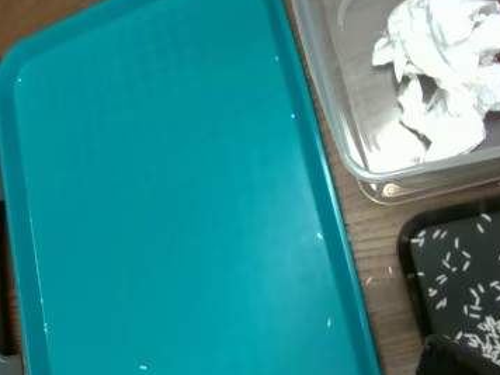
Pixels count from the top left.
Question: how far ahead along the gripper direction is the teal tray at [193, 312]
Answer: Estimated 9.1 in.

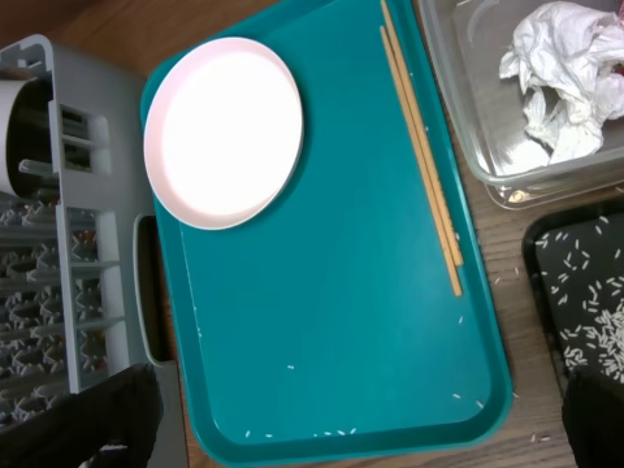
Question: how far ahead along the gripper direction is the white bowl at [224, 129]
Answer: Estimated 14.0 in.

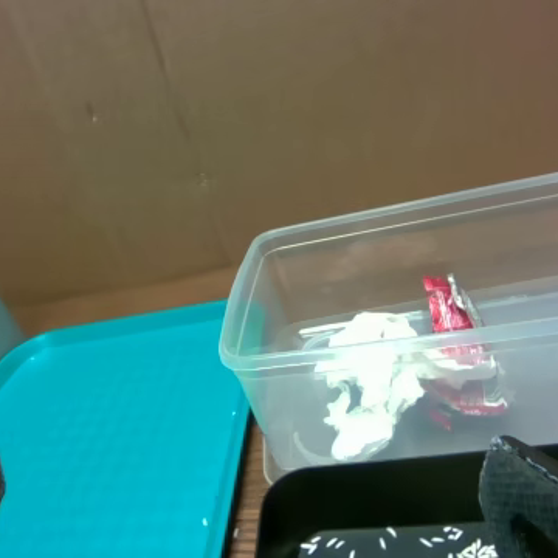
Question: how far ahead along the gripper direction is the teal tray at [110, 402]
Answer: Estimated 11.5 in.

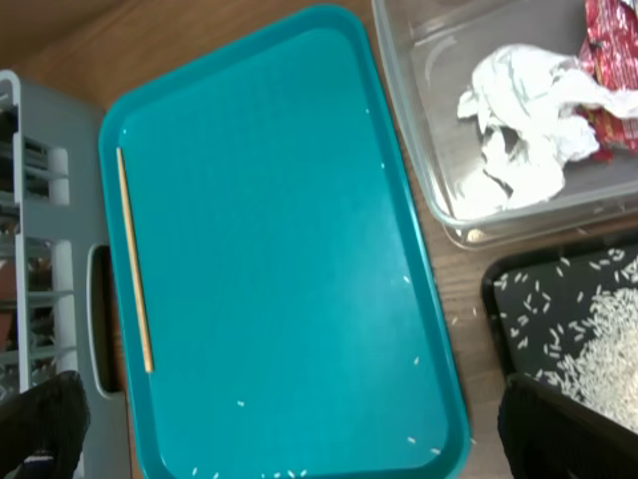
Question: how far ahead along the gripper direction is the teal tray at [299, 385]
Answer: Estimated 8.4 in.

